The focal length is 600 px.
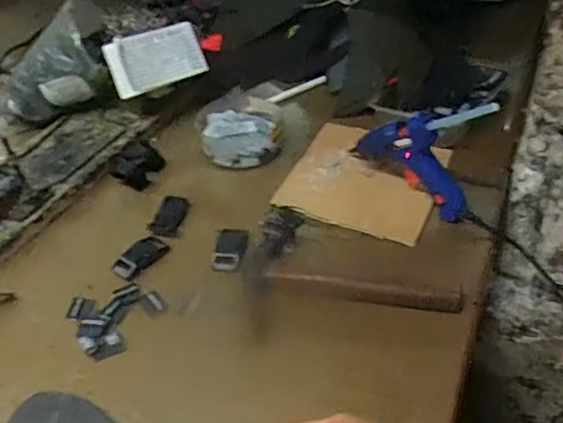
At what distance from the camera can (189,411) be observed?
46.0cm

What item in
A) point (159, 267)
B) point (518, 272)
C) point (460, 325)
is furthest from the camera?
point (518, 272)

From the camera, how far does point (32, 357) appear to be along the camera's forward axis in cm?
48.7

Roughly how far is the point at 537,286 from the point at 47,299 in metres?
0.486

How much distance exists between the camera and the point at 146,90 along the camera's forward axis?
2.272ft

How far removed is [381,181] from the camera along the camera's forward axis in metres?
0.648

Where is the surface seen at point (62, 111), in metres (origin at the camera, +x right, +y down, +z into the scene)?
(-0.267, -0.122, 0.734)

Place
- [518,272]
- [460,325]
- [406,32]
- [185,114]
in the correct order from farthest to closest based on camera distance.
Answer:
[406,32], [185,114], [518,272], [460,325]

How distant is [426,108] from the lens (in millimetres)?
775

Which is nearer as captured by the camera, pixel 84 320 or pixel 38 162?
pixel 84 320

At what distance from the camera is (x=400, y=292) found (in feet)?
1.696

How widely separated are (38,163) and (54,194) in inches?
2.67

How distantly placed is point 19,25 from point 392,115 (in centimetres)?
93.2

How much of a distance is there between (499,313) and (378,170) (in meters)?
0.218

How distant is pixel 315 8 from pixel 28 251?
0.480m

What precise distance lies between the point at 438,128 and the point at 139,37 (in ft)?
1.158

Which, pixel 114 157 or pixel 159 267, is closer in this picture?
pixel 159 267

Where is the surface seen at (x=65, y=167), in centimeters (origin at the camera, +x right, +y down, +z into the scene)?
(-23.7, -4.8, 65.9)

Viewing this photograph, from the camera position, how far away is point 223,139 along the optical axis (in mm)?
675

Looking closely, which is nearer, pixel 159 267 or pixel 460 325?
pixel 460 325

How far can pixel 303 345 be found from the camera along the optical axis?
503mm

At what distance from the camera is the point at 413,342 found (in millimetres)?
500

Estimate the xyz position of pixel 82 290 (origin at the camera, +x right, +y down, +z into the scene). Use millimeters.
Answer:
(-180, 71, 546)
